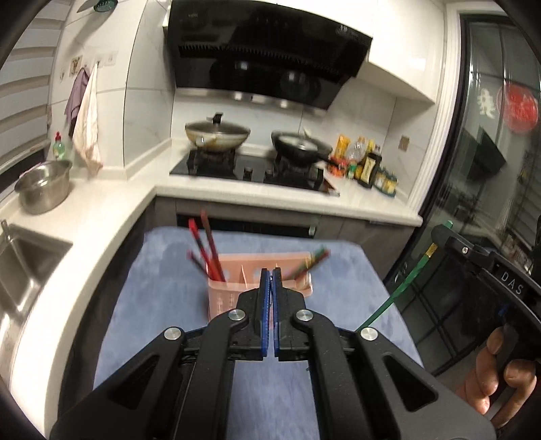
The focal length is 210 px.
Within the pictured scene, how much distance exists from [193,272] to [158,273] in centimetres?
8.9

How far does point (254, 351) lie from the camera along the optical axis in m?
0.067

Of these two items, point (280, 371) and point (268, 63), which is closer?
point (280, 371)

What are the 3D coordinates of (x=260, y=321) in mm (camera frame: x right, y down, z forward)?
(-5, 42, 79)

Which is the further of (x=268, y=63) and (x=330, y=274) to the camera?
(x=268, y=63)

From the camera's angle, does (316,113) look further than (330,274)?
Yes

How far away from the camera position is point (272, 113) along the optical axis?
1.131 meters

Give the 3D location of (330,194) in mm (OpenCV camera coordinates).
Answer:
(271, -118, 919)

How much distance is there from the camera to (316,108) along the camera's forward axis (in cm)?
107.3

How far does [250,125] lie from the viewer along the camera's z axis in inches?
45.54

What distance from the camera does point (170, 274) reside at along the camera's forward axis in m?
0.440

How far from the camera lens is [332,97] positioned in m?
0.984

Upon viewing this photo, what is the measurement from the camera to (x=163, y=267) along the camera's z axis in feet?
1.487

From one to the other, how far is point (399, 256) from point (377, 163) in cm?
58.9

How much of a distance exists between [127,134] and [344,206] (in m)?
0.926

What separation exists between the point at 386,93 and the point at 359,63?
0.589 m

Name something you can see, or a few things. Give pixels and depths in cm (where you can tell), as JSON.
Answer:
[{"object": "steel pot", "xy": [42, 188]}, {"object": "blue mat", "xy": [162, 288], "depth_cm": 40.4}, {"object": "pink utensil basket", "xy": [223, 298], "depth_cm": 30.3}]

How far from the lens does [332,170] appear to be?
120.3 cm
